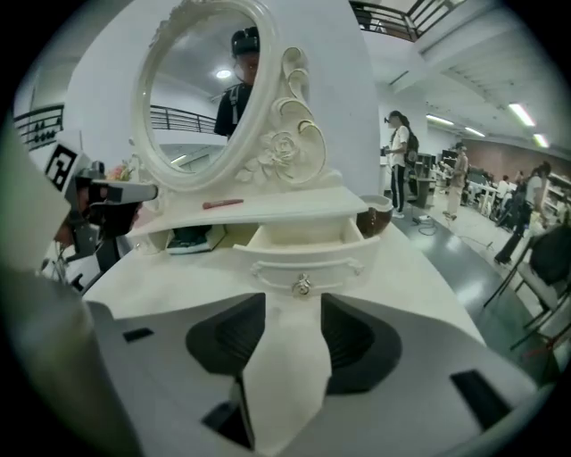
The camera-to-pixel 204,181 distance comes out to 312 millimeters.
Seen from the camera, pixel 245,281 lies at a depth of 209 millimeters.
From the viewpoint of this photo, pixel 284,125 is 245 millimeters away.
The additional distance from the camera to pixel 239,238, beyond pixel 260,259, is 191 millimeters.
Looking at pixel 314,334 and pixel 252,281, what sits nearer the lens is pixel 314,334.
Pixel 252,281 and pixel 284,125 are 311 millimeters apart.
